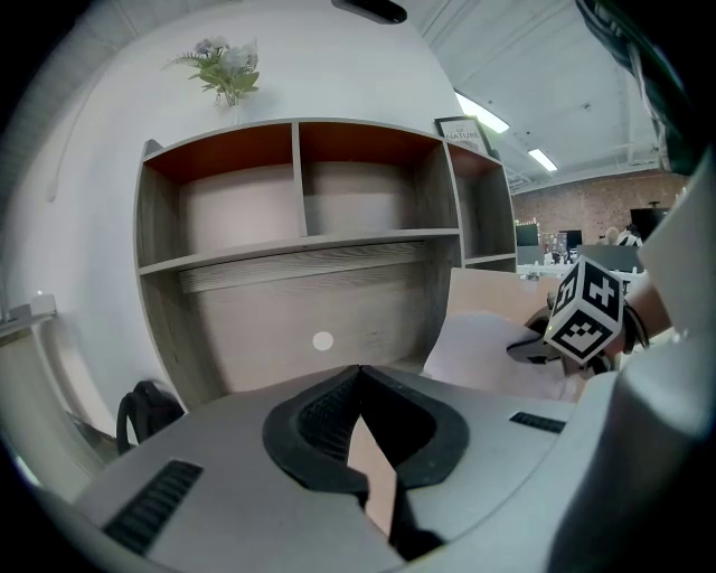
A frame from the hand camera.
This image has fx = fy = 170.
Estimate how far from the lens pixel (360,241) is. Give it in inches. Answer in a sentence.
The camera is separated from pixel (360,241) by 11.4 inches.
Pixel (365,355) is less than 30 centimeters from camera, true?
No
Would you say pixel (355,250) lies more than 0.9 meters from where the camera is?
No
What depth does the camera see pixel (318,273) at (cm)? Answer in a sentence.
Pixel (318,273) lies at roughly 36.8 centimeters from the camera.
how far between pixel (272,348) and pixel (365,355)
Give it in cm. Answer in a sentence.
Measured in 3D, the distance from pixel (272,348) to pixel (365,355) is 23.7 centimeters.
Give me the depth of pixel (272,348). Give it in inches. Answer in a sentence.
The z-distance from the camera to pixel (272,348) is 14.5 inches.
